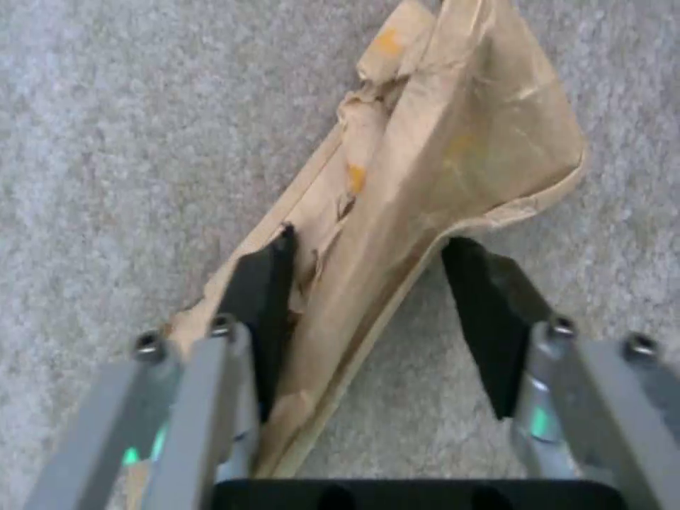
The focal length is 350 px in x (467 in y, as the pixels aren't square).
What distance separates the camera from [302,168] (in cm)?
14.3

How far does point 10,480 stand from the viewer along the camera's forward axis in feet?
0.479

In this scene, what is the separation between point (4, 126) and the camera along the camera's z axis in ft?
0.474

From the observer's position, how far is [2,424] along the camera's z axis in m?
0.146

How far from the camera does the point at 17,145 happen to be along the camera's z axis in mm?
141

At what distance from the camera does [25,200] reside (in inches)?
5.54

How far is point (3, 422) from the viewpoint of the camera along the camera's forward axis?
0.146 m
